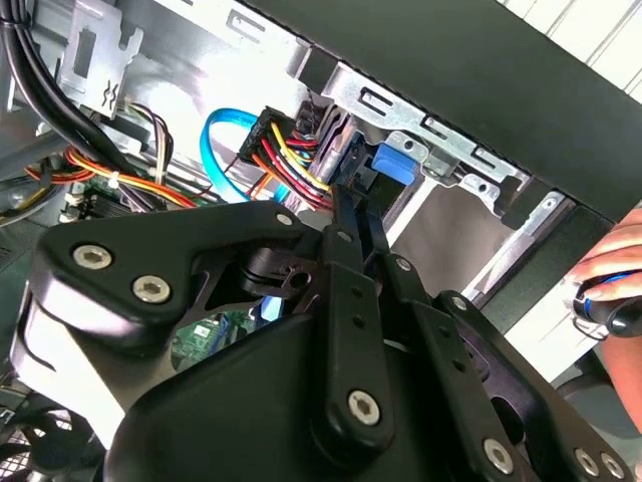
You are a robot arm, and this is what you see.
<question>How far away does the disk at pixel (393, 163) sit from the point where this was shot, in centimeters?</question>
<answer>It's 15.0 centimeters away.</answer>
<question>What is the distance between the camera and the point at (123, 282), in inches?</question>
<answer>Roughly 2.7 inches.</answer>
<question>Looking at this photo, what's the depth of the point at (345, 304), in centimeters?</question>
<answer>8.7 centimeters or so.</answer>
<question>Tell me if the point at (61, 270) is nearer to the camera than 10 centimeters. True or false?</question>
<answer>true</answer>
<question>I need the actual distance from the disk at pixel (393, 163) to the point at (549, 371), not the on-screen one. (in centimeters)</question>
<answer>About 40.0 centimeters, straight-line.</answer>
